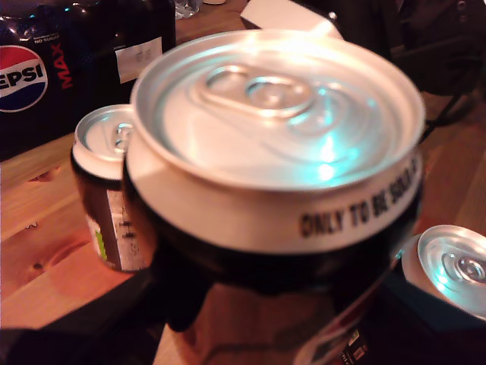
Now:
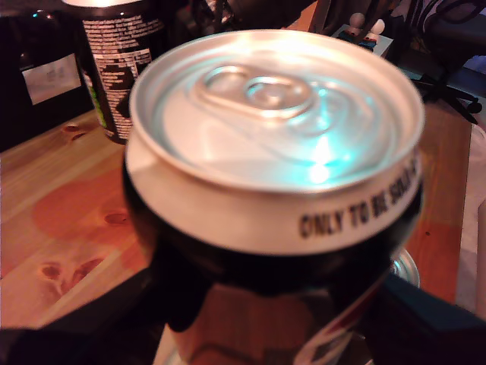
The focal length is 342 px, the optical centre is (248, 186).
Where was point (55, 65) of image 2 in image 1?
[144, 46]
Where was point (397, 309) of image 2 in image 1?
on the gripper
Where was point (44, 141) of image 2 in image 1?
hidden
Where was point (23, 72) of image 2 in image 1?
[116, 51]
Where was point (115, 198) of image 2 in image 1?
hidden
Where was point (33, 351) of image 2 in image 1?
on the gripper
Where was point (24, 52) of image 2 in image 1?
[119, 32]
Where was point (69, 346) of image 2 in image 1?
on the gripper
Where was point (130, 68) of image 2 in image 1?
hidden
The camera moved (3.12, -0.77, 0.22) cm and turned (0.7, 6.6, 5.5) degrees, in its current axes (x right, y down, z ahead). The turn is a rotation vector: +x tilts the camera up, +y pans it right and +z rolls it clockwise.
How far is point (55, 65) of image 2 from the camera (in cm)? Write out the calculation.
Match in image 1: (144, 46)
Lens distortion: small
Without the rotation = (144, 46) rotated by (-0.7, -6.6, -5.5) degrees = (86, 58)
Parallax in x = 86 - 55 = 31 px
Pixels from centre = 86 - 248 = -162 px
Depth = (focal length * move right - pixels from centre * move ahead) / parallax = (342 * 3.12 - (-162) * 0.22) / 31 = (1067.04 - (-35.64)) / 31 = 1102.68 / 31 = 35.6 cm
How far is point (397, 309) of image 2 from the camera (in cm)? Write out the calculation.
Match in image 1: it moves with the camera, so can't triangulate
Estimated depth ≈ 9.1 cm
